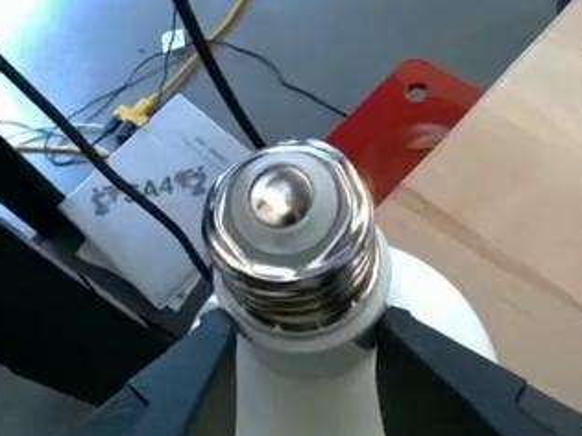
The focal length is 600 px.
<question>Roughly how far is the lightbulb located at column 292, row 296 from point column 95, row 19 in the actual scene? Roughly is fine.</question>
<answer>approx. 1640 millimetres</answer>
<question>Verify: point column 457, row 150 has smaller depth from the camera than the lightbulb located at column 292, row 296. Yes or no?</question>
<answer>no</answer>
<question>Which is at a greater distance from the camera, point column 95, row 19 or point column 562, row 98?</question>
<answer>point column 95, row 19</answer>
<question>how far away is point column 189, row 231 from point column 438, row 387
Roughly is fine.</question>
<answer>approx. 939 millimetres</answer>
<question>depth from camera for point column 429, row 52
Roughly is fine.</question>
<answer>approx. 1229 millimetres</answer>
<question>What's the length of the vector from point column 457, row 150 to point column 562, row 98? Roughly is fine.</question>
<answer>approx. 42 millimetres</answer>
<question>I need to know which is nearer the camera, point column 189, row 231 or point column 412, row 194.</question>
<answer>point column 412, row 194</answer>
